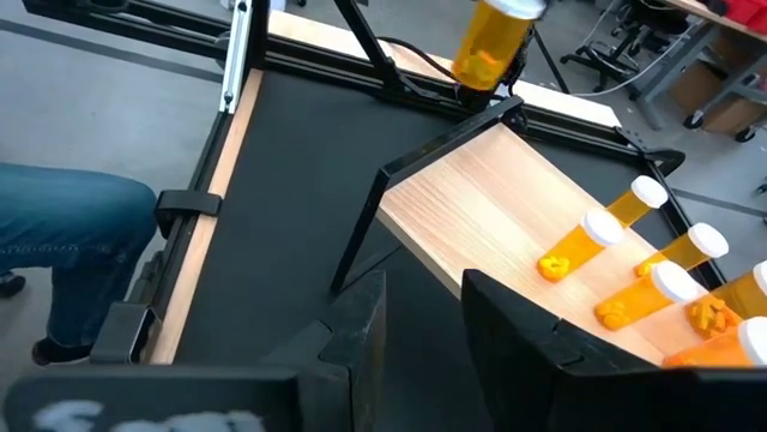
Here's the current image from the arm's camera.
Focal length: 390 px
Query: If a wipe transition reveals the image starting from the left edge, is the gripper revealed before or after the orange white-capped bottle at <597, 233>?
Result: before
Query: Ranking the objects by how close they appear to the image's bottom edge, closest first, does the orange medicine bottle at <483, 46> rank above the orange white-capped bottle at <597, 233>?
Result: no
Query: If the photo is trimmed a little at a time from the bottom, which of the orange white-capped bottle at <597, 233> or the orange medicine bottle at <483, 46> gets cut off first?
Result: the orange white-capped bottle
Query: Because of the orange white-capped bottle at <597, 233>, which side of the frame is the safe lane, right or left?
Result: left
